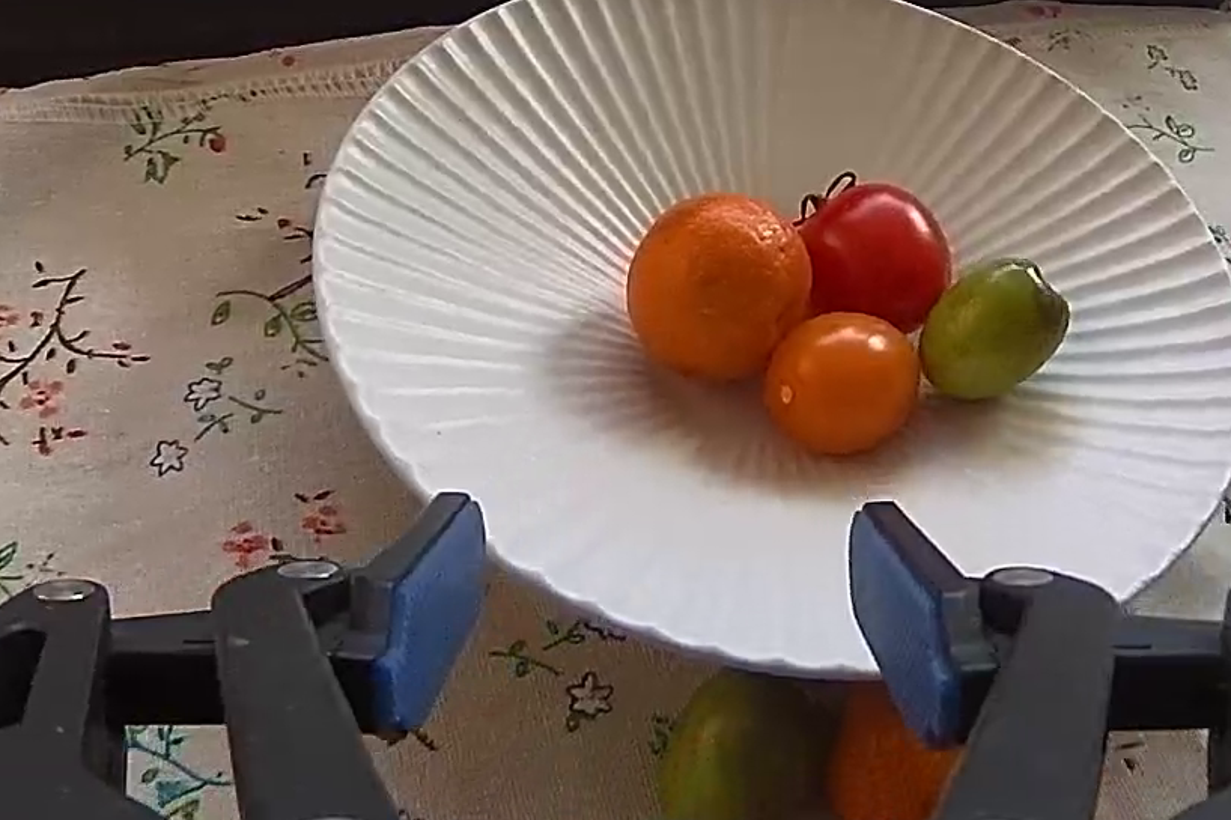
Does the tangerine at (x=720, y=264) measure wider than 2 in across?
no

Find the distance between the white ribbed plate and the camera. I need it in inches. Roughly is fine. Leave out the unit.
10

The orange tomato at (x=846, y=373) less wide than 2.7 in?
yes

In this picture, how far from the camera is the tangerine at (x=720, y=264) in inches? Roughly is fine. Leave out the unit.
9

